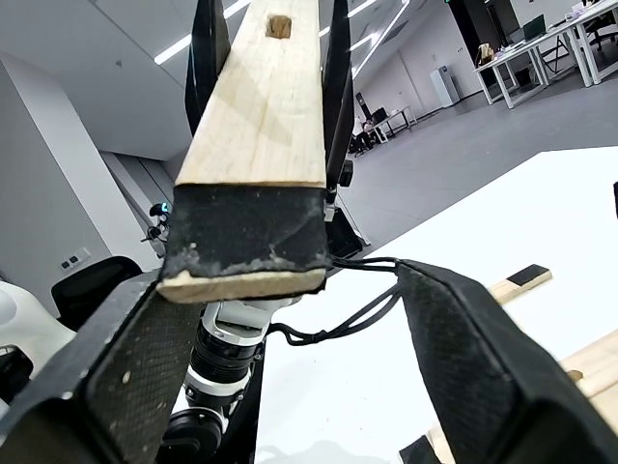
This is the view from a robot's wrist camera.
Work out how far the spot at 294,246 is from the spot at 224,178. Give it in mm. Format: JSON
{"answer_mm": 28}
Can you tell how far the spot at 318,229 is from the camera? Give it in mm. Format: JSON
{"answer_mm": 72}
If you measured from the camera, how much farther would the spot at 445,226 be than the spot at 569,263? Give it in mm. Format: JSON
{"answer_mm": 259}
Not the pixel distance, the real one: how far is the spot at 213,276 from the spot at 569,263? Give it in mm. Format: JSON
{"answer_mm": 420}
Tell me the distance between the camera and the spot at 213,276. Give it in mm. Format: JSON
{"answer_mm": 65}
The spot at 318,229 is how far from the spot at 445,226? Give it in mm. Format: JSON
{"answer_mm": 594}
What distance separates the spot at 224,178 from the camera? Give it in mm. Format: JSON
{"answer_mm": 79}
